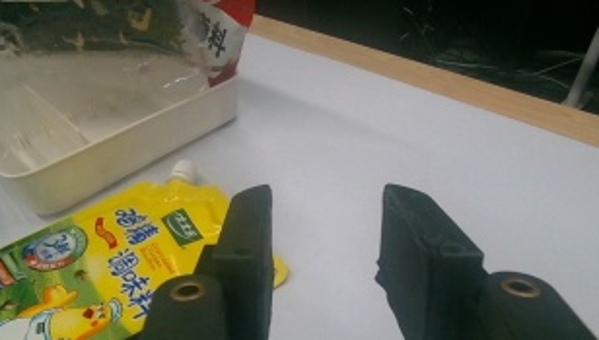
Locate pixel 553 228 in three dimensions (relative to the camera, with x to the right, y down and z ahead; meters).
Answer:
(0.186, 0.043, 0.310)

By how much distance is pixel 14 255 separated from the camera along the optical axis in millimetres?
285

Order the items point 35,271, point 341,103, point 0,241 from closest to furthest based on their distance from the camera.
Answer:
point 35,271 < point 0,241 < point 341,103

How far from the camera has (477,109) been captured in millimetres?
438

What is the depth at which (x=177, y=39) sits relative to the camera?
34.2cm

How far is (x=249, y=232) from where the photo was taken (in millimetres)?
79

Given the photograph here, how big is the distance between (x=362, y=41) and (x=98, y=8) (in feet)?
5.008

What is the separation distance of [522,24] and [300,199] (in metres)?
1.663

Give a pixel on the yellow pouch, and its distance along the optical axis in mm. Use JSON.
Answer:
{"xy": [63, 276], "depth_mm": 271}

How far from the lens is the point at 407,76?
528 mm

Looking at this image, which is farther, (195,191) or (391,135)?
(391,135)

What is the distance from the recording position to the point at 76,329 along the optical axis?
24.0 cm

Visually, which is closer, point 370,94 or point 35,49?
point 35,49

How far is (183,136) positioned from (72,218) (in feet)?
0.398

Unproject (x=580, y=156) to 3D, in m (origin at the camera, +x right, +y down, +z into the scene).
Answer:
(0.245, -0.012, 0.372)

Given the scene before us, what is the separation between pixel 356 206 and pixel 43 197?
0.799 feet

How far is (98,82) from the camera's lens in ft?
1.290

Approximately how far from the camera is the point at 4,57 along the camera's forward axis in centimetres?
37.6
